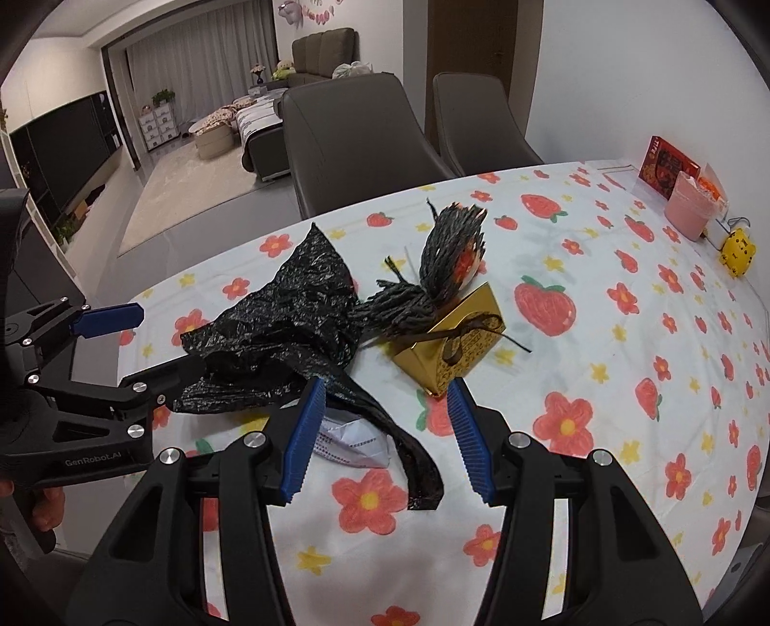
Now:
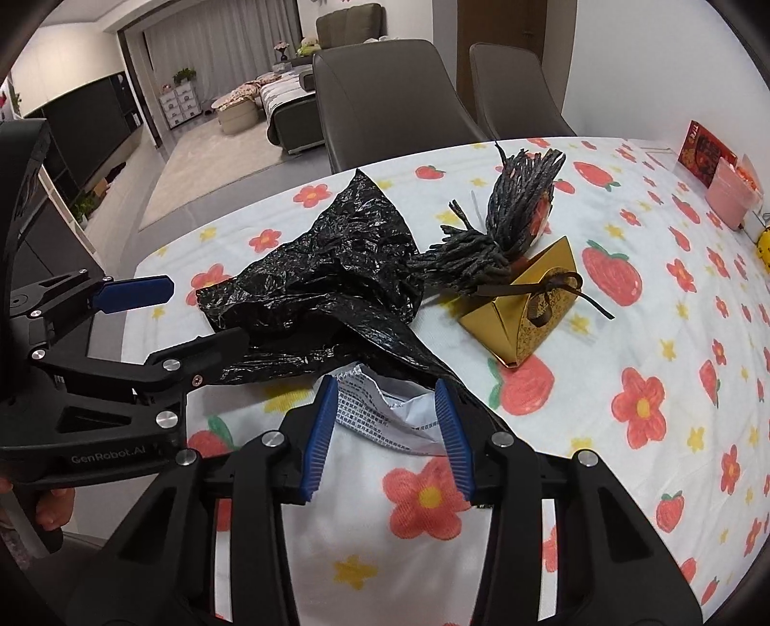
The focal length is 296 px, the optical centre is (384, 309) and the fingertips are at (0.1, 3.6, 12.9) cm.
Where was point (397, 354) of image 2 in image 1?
[332, 391]
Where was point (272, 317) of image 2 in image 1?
[241, 362]
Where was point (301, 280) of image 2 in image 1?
[263, 332]
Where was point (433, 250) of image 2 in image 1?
[370, 301]
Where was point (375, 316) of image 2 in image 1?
[316, 362]
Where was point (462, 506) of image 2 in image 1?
[396, 508]
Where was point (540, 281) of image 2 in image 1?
[457, 326]
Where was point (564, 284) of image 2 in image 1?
[483, 325]
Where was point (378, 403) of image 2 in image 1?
[320, 427]
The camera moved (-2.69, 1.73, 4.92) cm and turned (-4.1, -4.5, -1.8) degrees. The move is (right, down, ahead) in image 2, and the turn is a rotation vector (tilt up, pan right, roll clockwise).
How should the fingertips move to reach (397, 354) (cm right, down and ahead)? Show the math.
In image 1: (332, 391)
Lens distortion: small
Corrected for the turn = (332, 391) rotated by (4.1, 4.5, 1.8) degrees = (354, 367)
Shift in x = 354 − 397 = -43 px
Pixels from centre = 354 − 384 = -30 px
Depth = (focal length × move right − pixels from centre × move ahead) ÷ shift = (296 × (-2.69) − (-30) × 4.92) ÷ (-43) = (-796.24 − (-147.6)) ÷ (-43) = -648.64 ÷ (-43) = 15.1 cm
Right of the camera = (x − centre x) × depth ÷ focal length = (397 − 384) × 15.1 ÷ 296 = 0.7 cm
Down from the camera = (y − centre y) × depth ÷ focal length = (354 − 309) × 15.1 ÷ 296 = 2.3 cm
From the fingertips = (right, down, depth) − fingertips = (0.7, 2.3, 15.1) − (0.1, 3.6, 12.9) = (0.6, -1.3, 2.2) cm
If I closed now, would that point be between the fingertips? no
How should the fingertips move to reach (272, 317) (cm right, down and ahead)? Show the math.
In image 1: (241, 362)
Lens distortion: too large to triangulate
Depth by eye ≈ 16.5 cm
Right of the camera ≈ -6.6 cm
Down from the camera ≈ 0.5 cm
From the fingertips = (right, down, depth) − fingertips = (-6.6, 0.5, 16.5) − (0.1, 3.6, 12.9) = (-6.7, -3.1, 3.6) cm
If I closed now, would that point be between the fingertips? no
